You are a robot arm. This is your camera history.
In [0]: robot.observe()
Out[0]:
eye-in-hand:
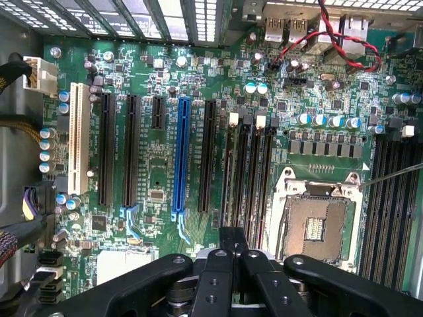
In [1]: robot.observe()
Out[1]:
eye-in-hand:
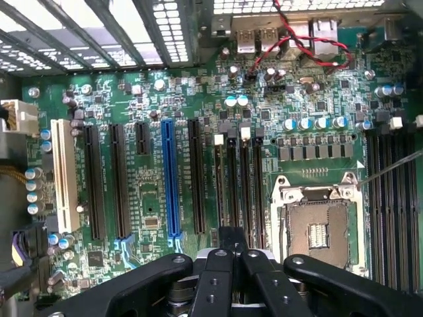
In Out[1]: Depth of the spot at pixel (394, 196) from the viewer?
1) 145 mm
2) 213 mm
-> 2)
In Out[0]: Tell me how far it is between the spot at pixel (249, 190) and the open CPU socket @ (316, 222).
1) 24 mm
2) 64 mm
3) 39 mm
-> 2)
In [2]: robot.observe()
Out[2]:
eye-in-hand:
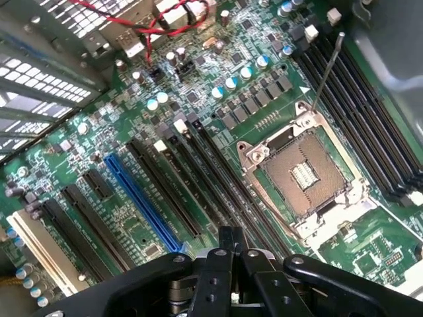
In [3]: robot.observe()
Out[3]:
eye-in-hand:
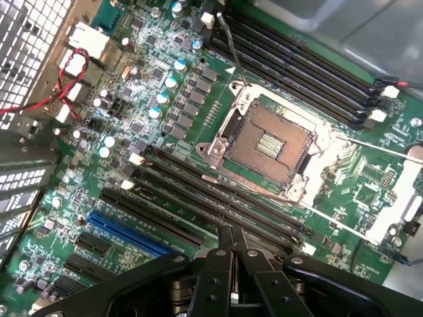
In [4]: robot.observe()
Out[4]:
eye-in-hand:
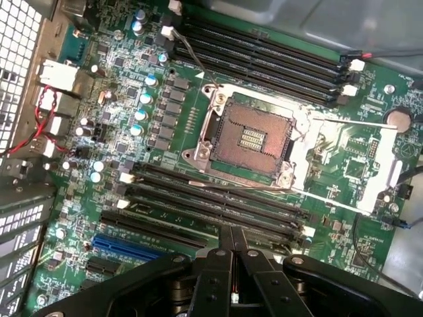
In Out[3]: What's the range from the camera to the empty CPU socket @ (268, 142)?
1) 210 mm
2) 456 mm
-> 1)
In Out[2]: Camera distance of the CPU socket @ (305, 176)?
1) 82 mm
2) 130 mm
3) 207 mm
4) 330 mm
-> 3)
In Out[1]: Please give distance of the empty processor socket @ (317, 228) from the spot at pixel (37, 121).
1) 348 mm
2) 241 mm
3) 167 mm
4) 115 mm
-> 2)
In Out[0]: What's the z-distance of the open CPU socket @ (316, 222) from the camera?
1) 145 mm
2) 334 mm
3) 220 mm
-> 3)
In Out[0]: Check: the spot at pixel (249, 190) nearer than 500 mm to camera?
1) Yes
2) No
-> 1)
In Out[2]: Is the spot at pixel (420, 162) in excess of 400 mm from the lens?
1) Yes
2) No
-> 2)
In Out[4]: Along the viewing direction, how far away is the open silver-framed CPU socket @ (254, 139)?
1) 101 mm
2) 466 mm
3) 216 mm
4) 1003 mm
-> 3)
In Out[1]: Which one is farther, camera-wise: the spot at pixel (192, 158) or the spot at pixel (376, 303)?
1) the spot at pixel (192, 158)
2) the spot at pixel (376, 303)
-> 1)
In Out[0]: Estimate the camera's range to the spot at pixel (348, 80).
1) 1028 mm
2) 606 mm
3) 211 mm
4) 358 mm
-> 3)
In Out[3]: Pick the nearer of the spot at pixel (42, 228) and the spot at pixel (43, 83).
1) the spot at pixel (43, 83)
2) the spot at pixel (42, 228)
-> 1)
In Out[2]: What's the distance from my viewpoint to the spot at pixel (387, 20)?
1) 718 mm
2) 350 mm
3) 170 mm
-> 3)
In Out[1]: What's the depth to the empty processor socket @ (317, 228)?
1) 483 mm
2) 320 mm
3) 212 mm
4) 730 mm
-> 3)
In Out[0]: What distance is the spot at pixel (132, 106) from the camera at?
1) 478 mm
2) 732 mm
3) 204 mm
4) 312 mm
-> 3)
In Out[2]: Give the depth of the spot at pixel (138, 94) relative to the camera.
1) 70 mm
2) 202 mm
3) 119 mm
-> 2)
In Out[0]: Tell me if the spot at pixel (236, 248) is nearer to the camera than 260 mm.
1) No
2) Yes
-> 2)
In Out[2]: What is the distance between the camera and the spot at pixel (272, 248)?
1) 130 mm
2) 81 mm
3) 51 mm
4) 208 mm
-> 4)
